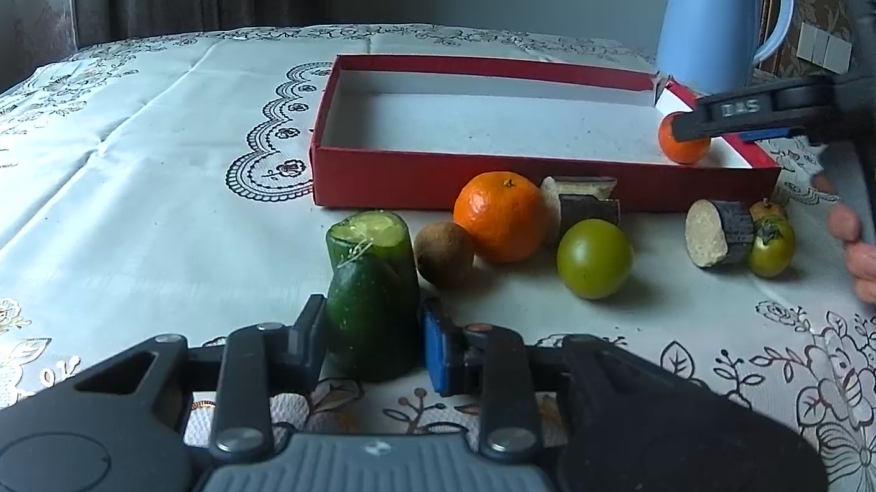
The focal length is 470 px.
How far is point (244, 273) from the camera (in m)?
0.19
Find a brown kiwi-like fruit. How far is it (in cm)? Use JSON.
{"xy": [443, 252], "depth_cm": 18.3}
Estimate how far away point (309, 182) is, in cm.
26.5
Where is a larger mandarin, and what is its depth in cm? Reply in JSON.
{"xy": [500, 215], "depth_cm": 19.0}
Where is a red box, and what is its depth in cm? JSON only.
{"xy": [452, 179], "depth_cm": 22.3}
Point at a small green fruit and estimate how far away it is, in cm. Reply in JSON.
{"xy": [771, 245], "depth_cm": 17.4}
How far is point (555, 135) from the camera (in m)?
0.33
